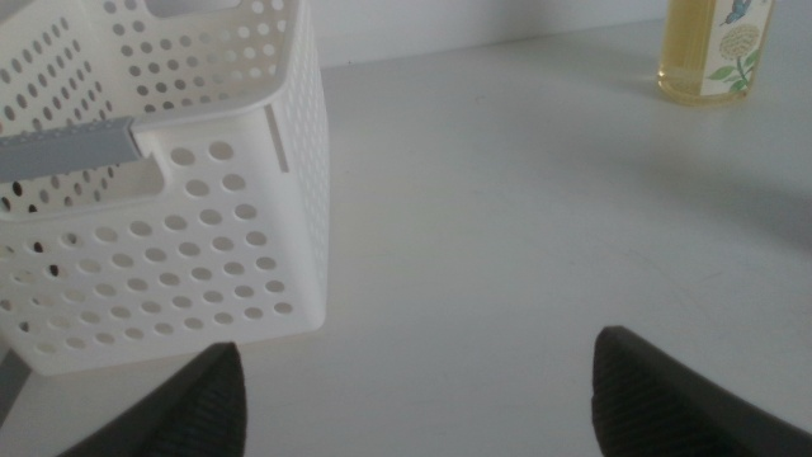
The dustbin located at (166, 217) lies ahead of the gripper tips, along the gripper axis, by 5.5in.
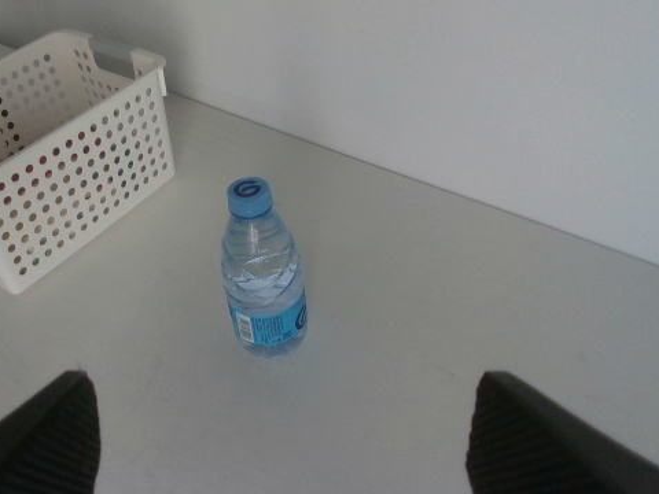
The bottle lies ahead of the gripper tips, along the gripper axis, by 12.7in.
